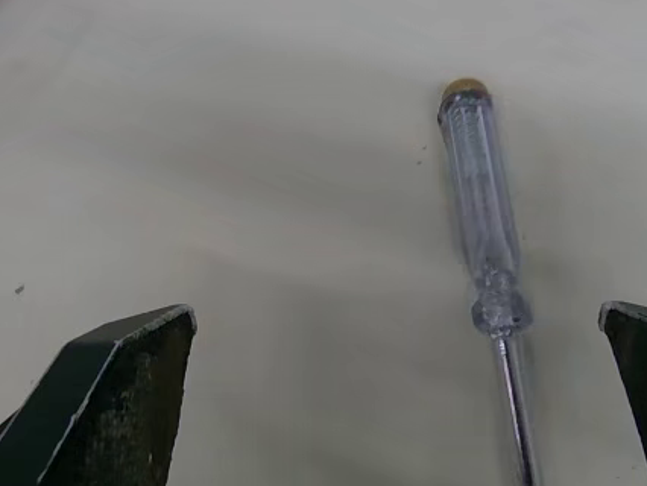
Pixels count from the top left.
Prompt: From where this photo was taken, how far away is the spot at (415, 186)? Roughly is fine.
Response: ~14 cm.

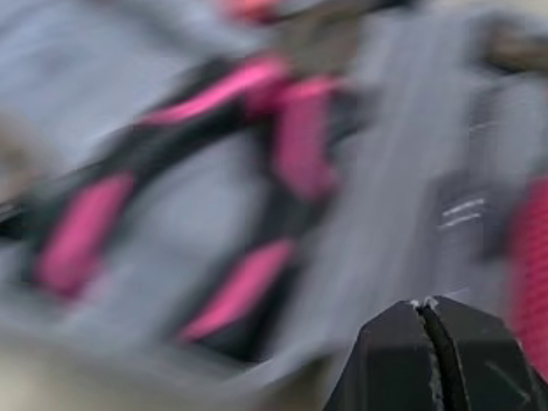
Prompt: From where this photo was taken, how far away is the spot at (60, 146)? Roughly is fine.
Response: ~17 cm.

